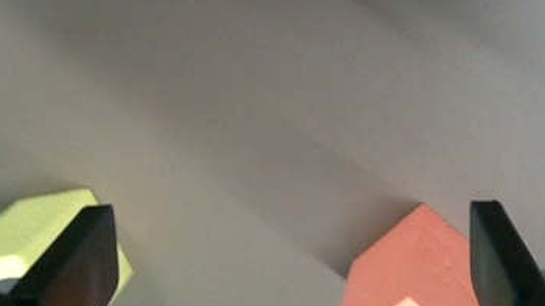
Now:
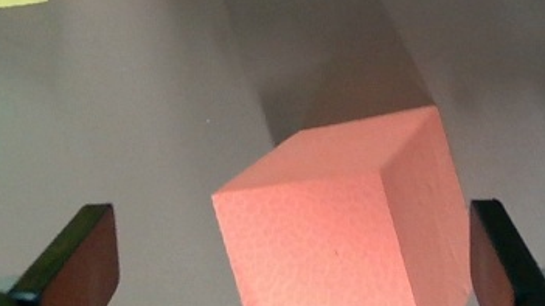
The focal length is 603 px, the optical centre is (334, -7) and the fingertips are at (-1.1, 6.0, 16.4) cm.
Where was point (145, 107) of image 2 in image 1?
[245, 303]
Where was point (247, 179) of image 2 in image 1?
out of view
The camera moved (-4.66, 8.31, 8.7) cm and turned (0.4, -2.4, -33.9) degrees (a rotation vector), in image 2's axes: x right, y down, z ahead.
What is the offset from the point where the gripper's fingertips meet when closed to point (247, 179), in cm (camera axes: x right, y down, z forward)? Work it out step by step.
Same point in image 1: out of view, so can't triangulate
Depth by eye ≈ 19.1 cm
Right of the camera = (x - centre x) · depth / focal length = (247 - 334) · 19.1 / 603 = -2.8 cm
Down from the camera = (y - centre y) · depth / focal length = (179 - (-7)) · 19.1 / 603 = 5.9 cm
From the fingertips = (right, down, depth) - fingertips = (-2.8, 5.9, 19.1) - (-1.1, 6.0, 16.4) = (-1.7, -0.1, 2.7) cm
Between the fingers? no
